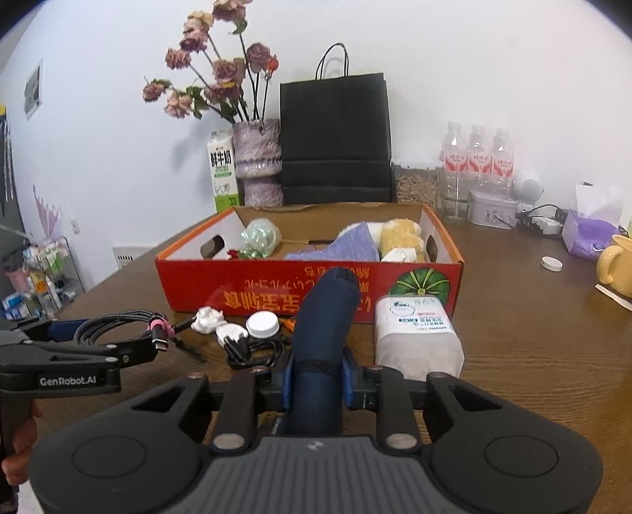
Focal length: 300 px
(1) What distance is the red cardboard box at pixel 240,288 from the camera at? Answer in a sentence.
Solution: The camera is 299 millimeters from the red cardboard box at pixel 240,288.
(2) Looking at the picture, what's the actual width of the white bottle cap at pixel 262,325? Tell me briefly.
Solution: Looks like 32 millimeters.
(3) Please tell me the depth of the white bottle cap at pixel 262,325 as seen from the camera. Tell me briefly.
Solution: Somewhere near 276 millimeters.
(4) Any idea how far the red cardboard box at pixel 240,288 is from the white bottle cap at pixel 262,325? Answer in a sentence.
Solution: My estimate is 50 millimeters.
